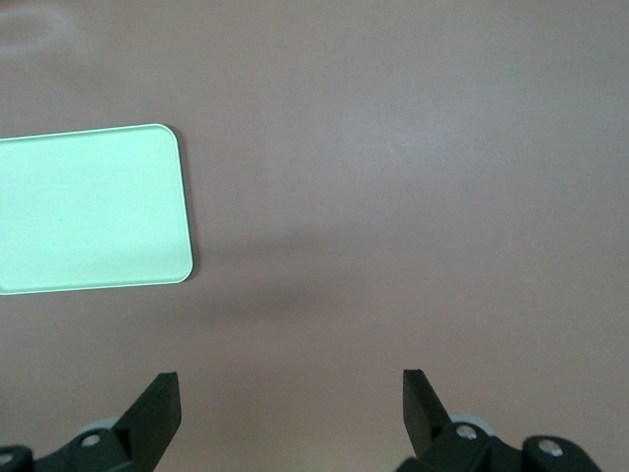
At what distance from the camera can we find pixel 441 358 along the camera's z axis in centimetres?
64.8

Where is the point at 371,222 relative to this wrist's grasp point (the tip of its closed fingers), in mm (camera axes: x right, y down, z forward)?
(101, -84, 459)

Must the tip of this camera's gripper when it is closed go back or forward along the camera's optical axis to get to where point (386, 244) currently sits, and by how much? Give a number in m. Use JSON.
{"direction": "forward", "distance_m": 0.462}

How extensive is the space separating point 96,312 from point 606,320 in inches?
34.40

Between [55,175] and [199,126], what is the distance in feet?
0.866

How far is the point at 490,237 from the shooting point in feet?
2.012

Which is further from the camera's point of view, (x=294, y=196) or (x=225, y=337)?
(x=225, y=337)

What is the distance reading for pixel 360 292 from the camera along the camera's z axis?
25.22 inches

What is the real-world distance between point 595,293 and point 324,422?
0.506 m

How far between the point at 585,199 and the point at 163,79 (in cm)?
69.9

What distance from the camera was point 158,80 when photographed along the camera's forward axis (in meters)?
0.610

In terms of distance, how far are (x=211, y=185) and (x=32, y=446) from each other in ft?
2.030

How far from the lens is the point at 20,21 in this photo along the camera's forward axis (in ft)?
2.001

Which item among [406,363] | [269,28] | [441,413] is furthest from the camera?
[406,363]

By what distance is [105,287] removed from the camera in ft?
2.190

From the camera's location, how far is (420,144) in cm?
59.9

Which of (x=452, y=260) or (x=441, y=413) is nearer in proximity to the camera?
(x=441, y=413)

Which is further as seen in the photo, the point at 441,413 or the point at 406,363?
the point at 406,363

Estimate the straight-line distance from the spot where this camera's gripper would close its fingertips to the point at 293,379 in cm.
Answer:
54.2

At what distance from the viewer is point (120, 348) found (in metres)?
0.683

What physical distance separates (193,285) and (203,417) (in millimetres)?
249

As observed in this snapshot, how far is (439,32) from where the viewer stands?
57.4cm

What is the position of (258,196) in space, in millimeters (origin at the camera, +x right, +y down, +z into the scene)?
(-95, -68, 628)

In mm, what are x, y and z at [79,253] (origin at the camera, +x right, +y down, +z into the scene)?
(-414, 27, 657)

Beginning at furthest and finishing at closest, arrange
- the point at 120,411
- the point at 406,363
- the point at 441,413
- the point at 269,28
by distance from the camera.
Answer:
the point at 120,411
the point at 406,363
the point at 269,28
the point at 441,413

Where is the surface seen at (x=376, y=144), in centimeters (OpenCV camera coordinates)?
(9.5, -14.8, 60.4)

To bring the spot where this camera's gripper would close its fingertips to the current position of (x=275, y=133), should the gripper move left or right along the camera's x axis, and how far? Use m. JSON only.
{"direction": "left", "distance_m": 0.055}
